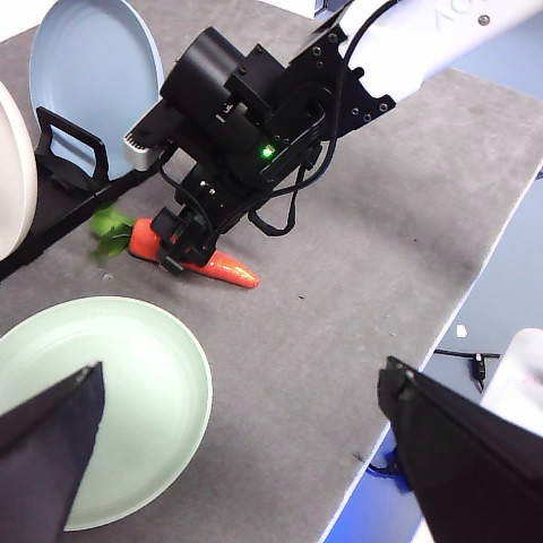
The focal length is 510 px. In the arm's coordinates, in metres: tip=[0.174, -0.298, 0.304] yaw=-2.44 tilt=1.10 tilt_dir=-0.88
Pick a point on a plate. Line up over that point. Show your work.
Plate: at (145, 402)
Going straight down, the gripper lands: below the picture
Offset right in the picture ≈ -0.078 m
Offset up in the picture ≈ 0.145 m
Picture right, in the arm's axes = (cos(yaw), sin(yaw)) = (cos(-2.44), sin(-2.44)) = (-0.764, -0.645)
Picture up, in the arm's axes = (-sin(yaw), cos(yaw)) = (0.645, -0.764)
Move = offset right × picture right + offset up × picture up = -0.078 × (-0.764, -0.645) + 0.145 × (0.645, -0.764) = (0.153, -0.060) m
New position = tip + move = (0.174, -0.298) + (0.153, -0.060) = (0.327, -0.358) m
Distance to move = √(0.153² + (-0.060)²) = 0.164 m
Lined up before the move (within 0.02 m)? 0.164 ≥ 0.02, so no
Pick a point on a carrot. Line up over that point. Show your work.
Carrot: at (229, 269)
Going straight down, the gripper lands: below the picture
Offset right in the picture ≈ -0.008 m
Offset up in the picture ≈ 0.278 m
Picture right, in the arm's axes = (cos(yaw), sin(yaw)) = (cos(-2.44), sin(-2.44)) = (-0.764, -0.645)
Picture up, in the arm's axes = (-sin(yaw), cos(yaw)) = (0.645, -0.764)
Move = offset right × picture right + offset up × picture up = -0.008 × (-0.764, -0.645) + 0.278 × (0.645, -0.764) = (0.185, -0.207) m
New position = tip + move = (0.174, -0.298) + (0.185, -0.207) = (0.359, -0.505) m
Distance to move = √(0.185² + (-0.207)²) = 0.278 m
Lined up before the move (within 0.02 m)? 0.278 ≥ 0.02, so no
